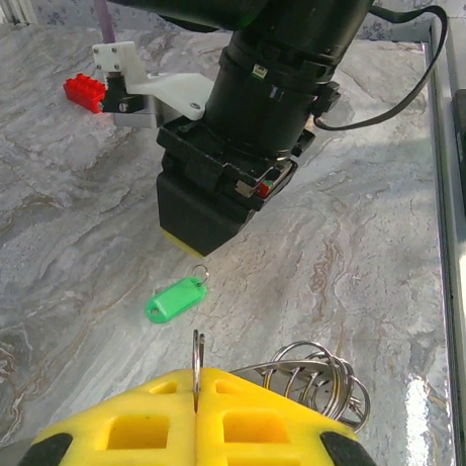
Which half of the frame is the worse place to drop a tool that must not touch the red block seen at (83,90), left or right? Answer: left
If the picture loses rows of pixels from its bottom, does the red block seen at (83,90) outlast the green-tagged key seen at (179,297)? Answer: yes
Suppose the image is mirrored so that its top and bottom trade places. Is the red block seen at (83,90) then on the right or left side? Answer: left
